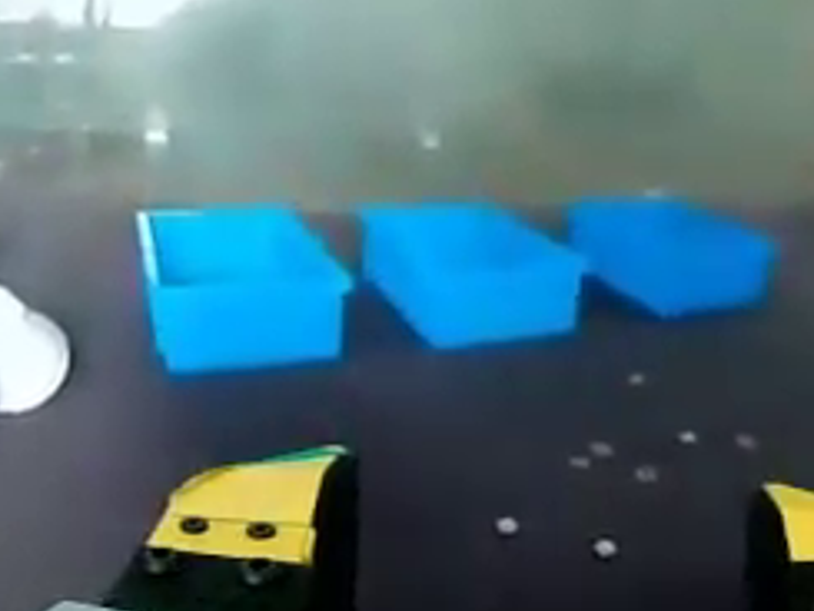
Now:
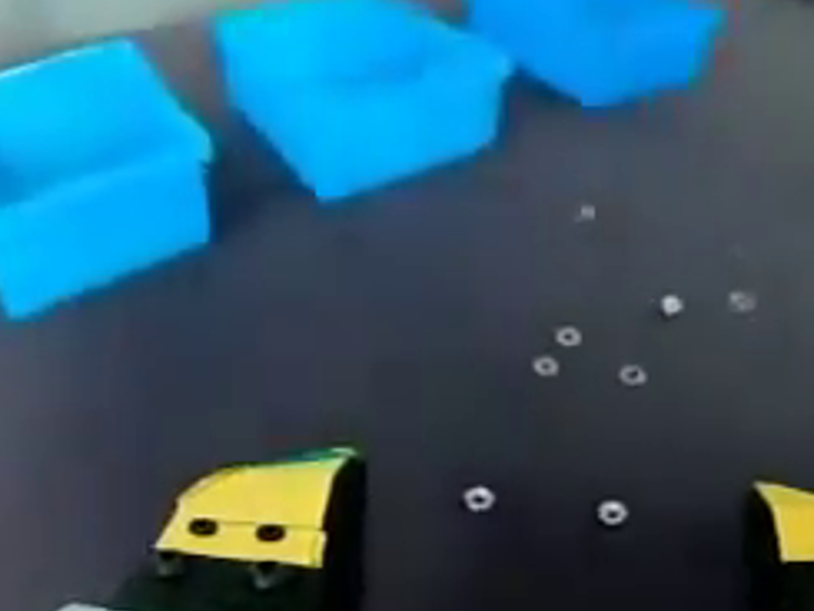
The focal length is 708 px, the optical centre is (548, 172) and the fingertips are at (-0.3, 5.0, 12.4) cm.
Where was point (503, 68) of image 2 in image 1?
[583, 265]
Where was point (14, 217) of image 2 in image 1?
[188, 296]
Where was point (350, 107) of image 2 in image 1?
[460, 280]
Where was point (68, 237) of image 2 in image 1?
[227, 322]
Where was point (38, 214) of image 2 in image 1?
[207, 297]
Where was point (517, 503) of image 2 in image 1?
[543, 544]
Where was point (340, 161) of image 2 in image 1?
[450, 320]
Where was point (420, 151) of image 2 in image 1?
[514, 324]
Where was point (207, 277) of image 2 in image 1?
[333, 380]
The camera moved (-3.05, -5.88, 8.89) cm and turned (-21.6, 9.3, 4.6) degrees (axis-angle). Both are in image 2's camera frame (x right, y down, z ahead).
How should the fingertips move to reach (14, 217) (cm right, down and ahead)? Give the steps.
In image 1: (188, 296)
Lens distortion: too large to triangulate
Depth ≈ 21.8 cm
Right of the camera ≈ -20.8 cm
Down from the camera ≈ 1.8 cm
From the fingertips = (right, down, depth) - fingertips = (-20.8, 1.8, 21.8) - (-0.3, 5.0, 12.4) = (-20.5, -3.2, 9.4) cm
Would the fingertips close on that exact spot? no
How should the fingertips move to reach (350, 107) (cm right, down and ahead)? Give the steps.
In image 1: (460, 280)
Lens distortion: small
Corrected for the turn = (460, 280) rotated by (21.6, -9.3, -4.6) degrees = (335, 20)
Shift in y = 20 - 107 = -87 px
Pixels from centre = 20 - 172 = -152 px
Depth = (focal length × move down - pixels from centre × move ahead) / shift = (708 × (-5.88) - (-152) × 8.89) / (-87) = (-4163.04 - (-1351.28)) / (-87) = -2811.76 / (-87) = 32.3 cm
Right of the camera ≈ -9.3 cm
Down from the camera ≈ -3.0 cm
From the fingertips = (right, down, depth) - fingertips = (-9.3, -3.0, 32.3) - (-0.3, 5.0, 12.4) = (-9.0, -8.0, 19.9) cm
Would the fingertips close on that exact spot? no
